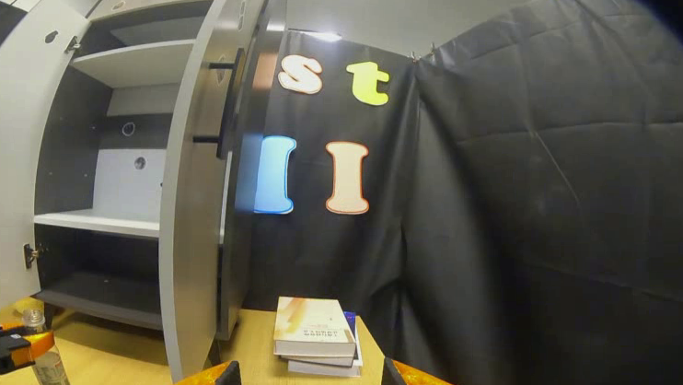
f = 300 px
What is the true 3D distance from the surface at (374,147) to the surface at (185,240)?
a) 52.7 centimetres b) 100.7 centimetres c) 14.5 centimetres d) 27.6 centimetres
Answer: b) 100.7 centimetres
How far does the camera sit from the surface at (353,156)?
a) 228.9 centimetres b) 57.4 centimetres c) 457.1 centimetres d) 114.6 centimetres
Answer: d) 114.6 centimetres
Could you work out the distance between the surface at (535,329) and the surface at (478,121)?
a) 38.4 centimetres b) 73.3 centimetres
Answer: b) 73.3 centimetres
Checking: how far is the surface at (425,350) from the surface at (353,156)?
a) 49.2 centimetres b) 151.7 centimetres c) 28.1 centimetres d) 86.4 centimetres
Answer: d) 86.4 centimetres
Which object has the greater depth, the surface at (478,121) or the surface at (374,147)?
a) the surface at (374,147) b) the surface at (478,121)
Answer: a) the surface at (374,147)
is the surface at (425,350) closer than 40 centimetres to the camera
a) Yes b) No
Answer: b) No
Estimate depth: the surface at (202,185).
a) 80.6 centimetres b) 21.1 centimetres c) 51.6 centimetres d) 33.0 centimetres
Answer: d) 33.0 centimetres
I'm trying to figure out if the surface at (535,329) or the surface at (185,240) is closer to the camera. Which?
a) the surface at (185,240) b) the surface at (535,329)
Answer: a) the surface at (185,240)
